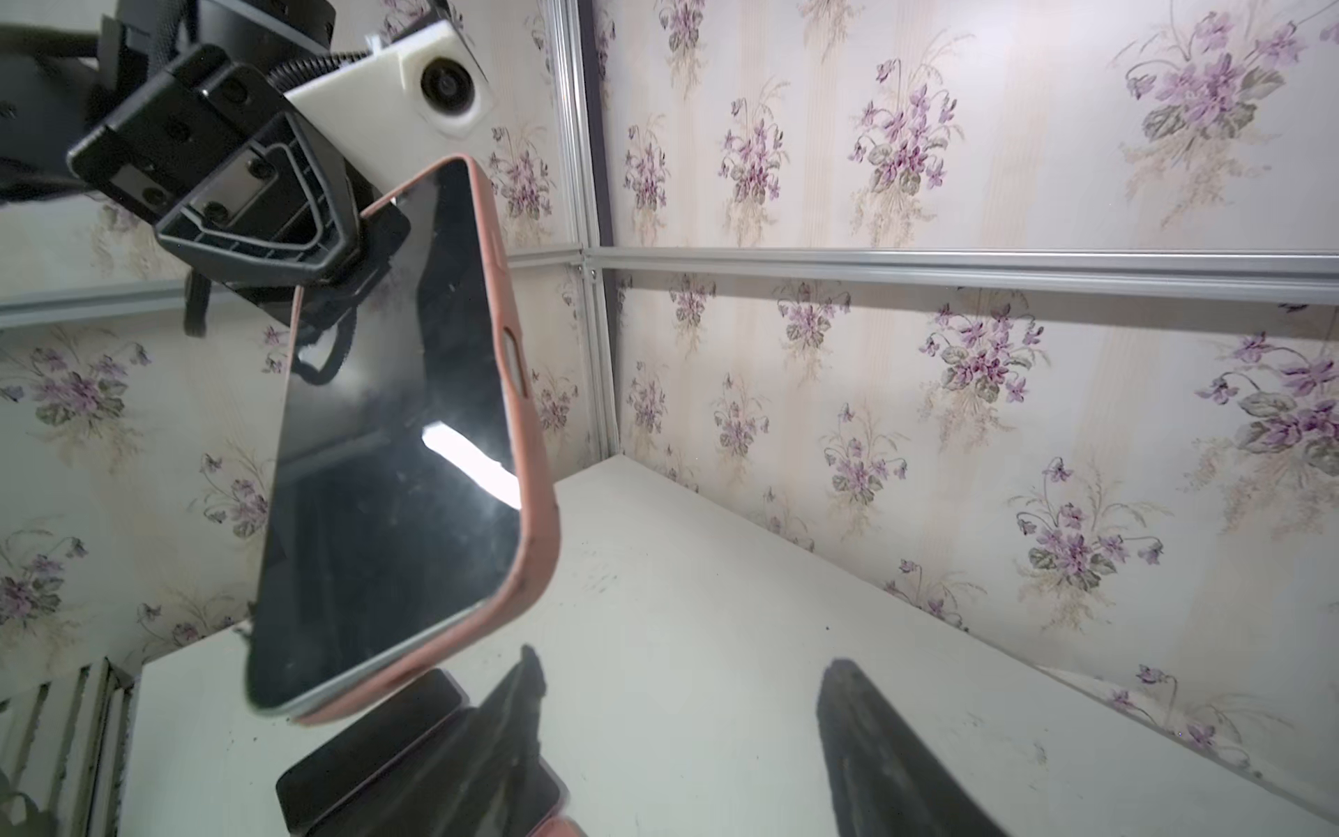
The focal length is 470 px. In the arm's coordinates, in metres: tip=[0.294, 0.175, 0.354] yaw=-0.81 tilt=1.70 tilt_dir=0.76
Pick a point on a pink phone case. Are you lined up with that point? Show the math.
Pink phone case: at (540, 551)
Going straight down, the gripper lands: below the image
Offset right in the image ≈ -0.024 m
Offset up in the image ≈ 0.004 m
Image right, in the arm's axes = (cos(yaw), sin(yaw)) = (cos(-0.81), sin(-0.81)) = (0.689, -0.724)
Image up, in the arm's axes = (-sin(yaw), cos(yaw)) = (0.724, 0.689)
Move = offset right × image right + offset up × image up = -0.024 × (0.689, -0.724) + 0.004 × (0.724, 0.689) = (-0.014, 0.020) m
Target = tip + move = (0.294, 0.175) + (-0.014, 0.020) = (0.280, 0.195) m
Length of the move = √((-0.014)² + 0.020²) = 0.024 m
Lined up (within 0.02 m)? 0.024 ≥ 0.02, so no
